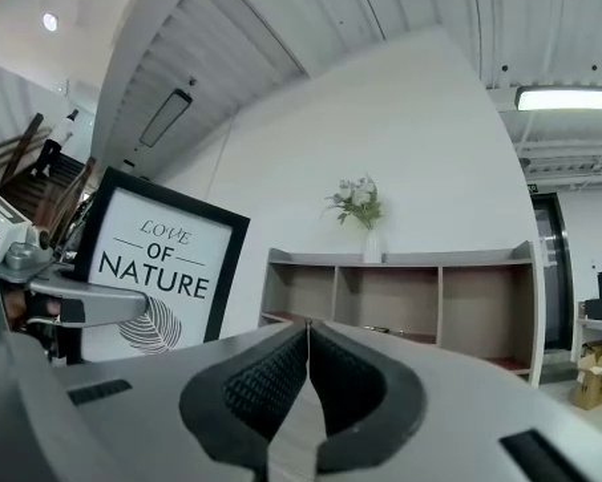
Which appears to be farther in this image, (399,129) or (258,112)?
(258,112)

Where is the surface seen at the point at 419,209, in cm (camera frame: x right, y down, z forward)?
(45.2, -11.5, 69.1)

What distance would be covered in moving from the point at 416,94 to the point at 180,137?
2887mm

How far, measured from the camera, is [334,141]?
1015 mm

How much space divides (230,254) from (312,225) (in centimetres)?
75.3

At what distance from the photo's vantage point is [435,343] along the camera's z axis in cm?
47.7

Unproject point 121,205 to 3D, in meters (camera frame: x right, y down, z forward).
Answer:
(-0.170, -0.029, 0.152)

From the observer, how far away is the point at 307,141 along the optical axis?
44.62 inches

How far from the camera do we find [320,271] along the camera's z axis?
86.3 cm

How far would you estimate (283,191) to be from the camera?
1130mm

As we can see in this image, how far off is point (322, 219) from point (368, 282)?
0.359m

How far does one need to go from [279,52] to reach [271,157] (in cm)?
102.6

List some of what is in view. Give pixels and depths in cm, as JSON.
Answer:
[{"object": "small potted plant", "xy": [358, 201], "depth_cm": 68.0}]

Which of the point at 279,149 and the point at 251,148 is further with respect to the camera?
the point at 251,148

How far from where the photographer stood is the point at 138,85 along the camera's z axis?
59.15 inches

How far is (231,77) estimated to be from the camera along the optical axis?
1.527m

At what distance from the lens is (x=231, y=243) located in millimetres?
219

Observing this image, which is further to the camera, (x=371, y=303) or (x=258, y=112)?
(x=258, y=112)
